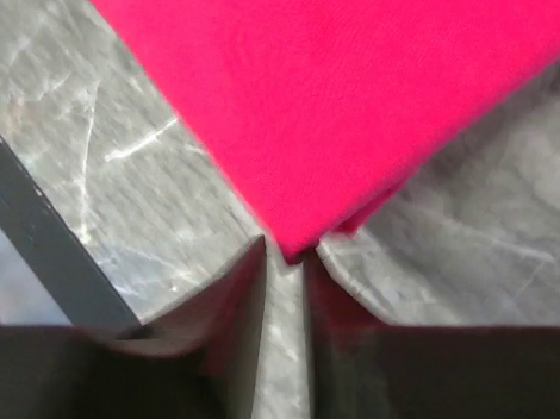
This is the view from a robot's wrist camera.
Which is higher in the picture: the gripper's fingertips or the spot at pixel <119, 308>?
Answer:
The gripper's fingertips.
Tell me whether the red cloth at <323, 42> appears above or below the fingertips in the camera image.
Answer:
Above.
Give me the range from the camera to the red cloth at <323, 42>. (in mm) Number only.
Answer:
128
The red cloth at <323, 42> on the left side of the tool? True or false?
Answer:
False.
